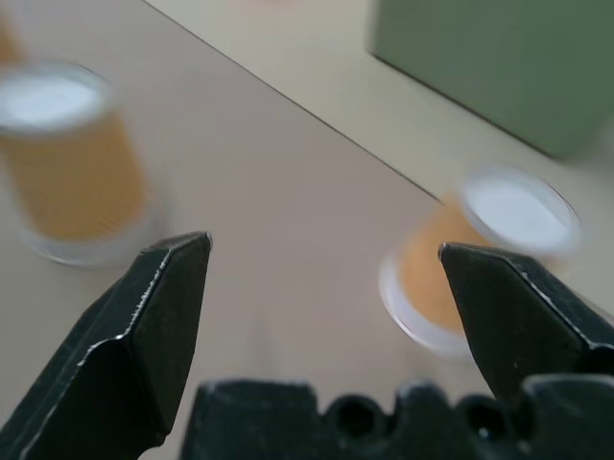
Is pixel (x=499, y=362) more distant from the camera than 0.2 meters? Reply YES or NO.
NO

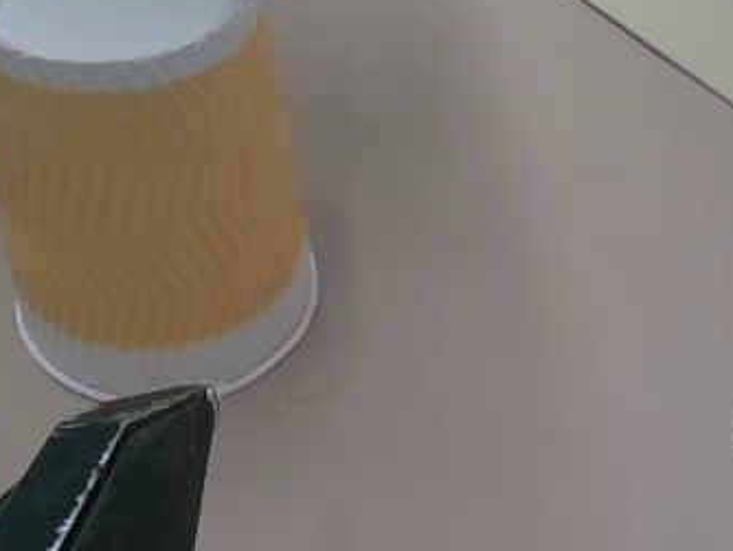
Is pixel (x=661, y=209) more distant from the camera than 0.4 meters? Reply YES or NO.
NO

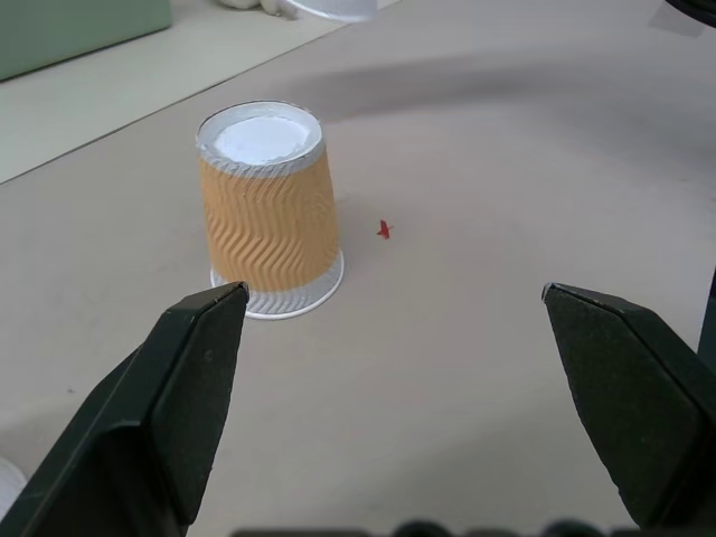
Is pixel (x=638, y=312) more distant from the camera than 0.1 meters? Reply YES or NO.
NO

